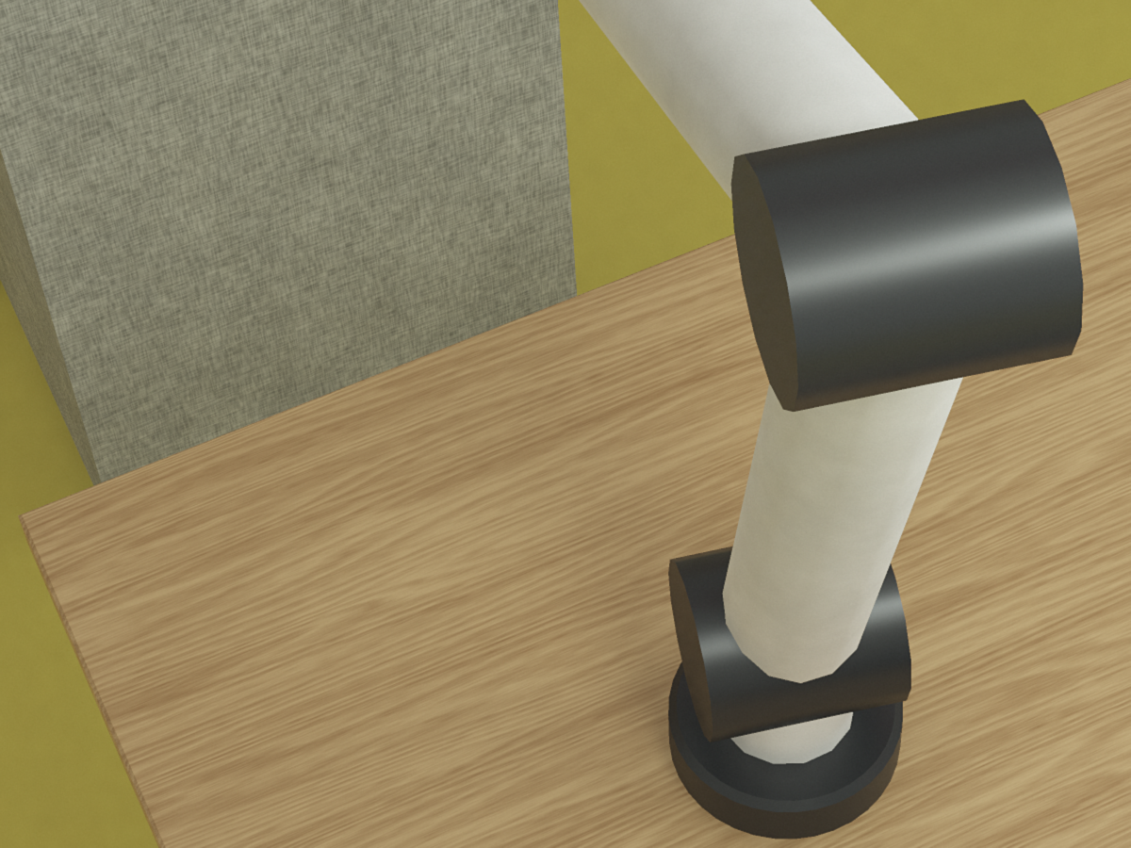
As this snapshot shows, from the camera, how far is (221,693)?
4.844ft

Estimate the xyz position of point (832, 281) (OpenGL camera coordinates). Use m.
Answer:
(0.083, 0.044, -0.915)

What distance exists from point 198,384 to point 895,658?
3.769 ft

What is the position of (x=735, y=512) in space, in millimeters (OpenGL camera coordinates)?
(88, -46, -1526)

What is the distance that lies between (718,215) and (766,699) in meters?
1.385

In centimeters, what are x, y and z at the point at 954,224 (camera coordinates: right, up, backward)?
(12.1, 6.2, -91.9)

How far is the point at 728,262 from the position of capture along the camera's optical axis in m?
1.623

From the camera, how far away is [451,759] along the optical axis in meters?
1.449

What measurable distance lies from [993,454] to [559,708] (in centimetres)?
27.0

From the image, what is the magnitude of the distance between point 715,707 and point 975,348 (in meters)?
0.423

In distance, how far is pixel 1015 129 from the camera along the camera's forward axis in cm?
93.4

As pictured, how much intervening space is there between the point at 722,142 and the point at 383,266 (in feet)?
4.499

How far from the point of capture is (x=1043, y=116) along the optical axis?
1.674 meters

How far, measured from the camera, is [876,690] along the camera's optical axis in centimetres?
133.9

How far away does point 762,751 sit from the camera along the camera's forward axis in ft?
4.577

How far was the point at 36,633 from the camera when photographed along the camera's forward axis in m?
2.448

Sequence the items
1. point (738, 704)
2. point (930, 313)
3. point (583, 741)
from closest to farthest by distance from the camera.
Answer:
point (930, 313) < point (738, 704) < point (583, 741)

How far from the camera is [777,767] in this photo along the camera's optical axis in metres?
1.399

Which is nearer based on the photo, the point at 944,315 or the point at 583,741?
the point at 944,315

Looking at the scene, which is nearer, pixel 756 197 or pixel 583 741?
pixel 756 197

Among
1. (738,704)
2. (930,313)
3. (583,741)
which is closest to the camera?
(930,313)

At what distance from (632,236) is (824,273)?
175.7cm
